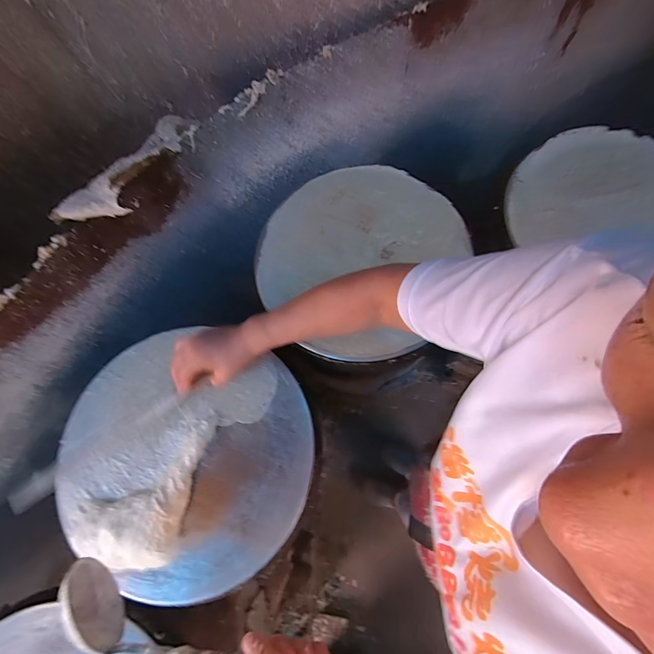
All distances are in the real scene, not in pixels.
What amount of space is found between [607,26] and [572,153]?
38.1 centimetres

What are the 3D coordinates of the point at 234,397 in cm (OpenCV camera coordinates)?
(-13.9, 10.6, 50.1)

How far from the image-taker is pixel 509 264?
25.0 centimetres

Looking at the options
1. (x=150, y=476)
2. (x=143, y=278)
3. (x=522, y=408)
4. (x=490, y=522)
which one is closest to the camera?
(x=522, y=408)

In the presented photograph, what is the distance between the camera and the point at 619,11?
70.5 cm

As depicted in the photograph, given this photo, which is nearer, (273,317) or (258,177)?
(273,317)

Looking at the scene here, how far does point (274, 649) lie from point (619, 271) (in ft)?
1.356

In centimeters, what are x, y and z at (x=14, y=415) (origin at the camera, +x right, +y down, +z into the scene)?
(-51.3, 14.6, 54.4)

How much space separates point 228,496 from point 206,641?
1.069 feet

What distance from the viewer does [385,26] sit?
0.581 m

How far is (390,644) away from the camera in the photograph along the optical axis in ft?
3.692

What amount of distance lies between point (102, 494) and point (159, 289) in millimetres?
376

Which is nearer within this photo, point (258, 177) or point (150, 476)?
point (150, 476)

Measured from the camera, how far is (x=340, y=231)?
59.6 centimetres

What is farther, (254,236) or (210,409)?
(254,236)

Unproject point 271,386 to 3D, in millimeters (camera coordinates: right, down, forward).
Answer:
(-85, 91, 508)

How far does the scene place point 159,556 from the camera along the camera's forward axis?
44.5 cm

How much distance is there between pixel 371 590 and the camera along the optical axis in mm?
1175

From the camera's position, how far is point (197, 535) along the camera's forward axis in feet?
1.497

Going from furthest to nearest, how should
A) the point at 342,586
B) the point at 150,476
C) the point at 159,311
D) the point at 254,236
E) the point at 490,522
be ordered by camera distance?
the point at 342,586
the point at 254,236
the point at 159,311
the point at 150,476
the point at 490,522

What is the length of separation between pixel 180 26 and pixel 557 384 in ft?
2.633

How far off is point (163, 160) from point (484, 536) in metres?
0.628

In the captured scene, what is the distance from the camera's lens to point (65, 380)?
600mm
